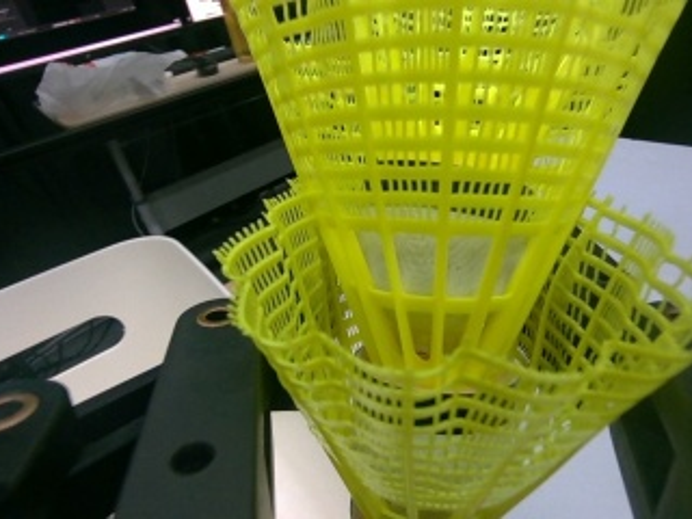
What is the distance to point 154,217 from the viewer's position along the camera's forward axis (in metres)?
1.696

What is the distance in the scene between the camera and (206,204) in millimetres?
1835

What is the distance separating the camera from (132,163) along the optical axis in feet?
5.361

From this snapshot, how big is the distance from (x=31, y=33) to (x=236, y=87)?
0.697 m

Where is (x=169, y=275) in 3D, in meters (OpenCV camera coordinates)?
(-0.107, 0.010, 0.297)

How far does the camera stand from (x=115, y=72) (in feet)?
3.743

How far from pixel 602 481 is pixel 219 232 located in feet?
6.712

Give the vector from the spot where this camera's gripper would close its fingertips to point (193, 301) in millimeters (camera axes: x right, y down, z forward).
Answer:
(-114, 24, 190)

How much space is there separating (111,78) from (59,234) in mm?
660

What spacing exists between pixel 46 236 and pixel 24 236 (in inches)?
2.18

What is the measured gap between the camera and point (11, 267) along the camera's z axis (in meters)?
1.500

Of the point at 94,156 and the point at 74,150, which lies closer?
the point at 74,150

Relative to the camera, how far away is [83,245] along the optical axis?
1.635 m

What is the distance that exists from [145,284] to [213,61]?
4.301ft

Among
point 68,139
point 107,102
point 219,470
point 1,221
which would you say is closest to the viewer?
point 219,470

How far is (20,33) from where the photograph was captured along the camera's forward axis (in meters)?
1.392

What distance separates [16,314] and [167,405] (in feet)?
0.876

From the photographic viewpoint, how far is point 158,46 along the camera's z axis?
5.112 ft

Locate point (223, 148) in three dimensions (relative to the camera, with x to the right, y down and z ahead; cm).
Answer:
(-45.1, -41.7, 180.3)

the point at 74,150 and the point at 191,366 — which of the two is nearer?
the point at 191,366

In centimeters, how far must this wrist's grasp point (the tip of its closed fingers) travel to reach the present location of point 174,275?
22.3

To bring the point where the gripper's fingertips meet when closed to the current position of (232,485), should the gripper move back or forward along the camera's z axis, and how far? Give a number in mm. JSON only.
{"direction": "back", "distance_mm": 58}

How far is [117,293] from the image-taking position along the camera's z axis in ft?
0.982

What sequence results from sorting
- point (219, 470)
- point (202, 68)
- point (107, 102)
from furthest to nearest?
point (202, 68) > point (107, 102) > point (219, 470)

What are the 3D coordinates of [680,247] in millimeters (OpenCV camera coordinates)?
(300, -11, 393)

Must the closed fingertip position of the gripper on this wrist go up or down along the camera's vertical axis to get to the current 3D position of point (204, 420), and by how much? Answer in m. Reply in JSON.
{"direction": "down", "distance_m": 0.018}

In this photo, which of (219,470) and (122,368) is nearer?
(219,470)
